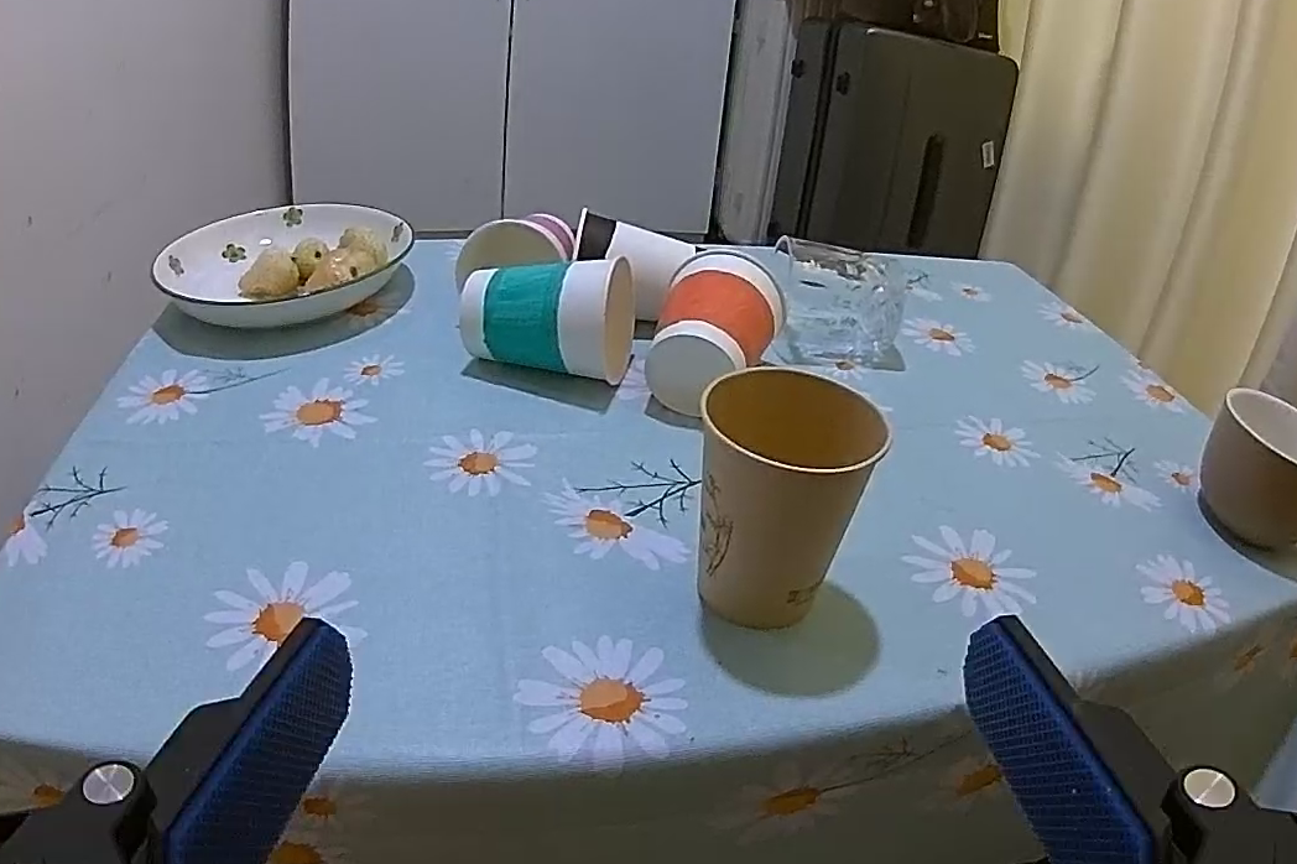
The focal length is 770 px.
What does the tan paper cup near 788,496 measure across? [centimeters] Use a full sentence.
The real-world width of the tan paper cup near 788,496 is close to 5.7 cm.
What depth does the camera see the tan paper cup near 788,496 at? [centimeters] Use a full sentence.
The distance between the lens and the tan paper cup near 788,496 is 25.8 cm.
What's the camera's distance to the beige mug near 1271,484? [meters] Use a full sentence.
The beige mug near 1271,484 is at a depth of 0.339 m.
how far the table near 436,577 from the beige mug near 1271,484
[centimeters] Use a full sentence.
The estimated distance from the beige mug near 1271,484 to the table near 436,577 is 45.0 cm.
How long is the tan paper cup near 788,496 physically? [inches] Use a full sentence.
The real-world length of the tan paper cup near 788,496 comes to approximately 4.1 in.
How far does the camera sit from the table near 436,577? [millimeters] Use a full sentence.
From where the picture was taken, the table near 436,577 is about 307 mm away.
